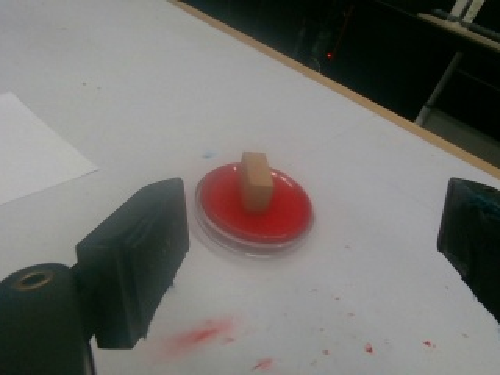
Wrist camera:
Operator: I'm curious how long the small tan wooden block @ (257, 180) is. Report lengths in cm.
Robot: 3.8
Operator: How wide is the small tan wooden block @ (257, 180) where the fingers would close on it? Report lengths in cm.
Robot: 2.0
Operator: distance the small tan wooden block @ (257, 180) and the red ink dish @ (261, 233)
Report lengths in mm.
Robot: 32
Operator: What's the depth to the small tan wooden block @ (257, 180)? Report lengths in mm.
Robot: 204
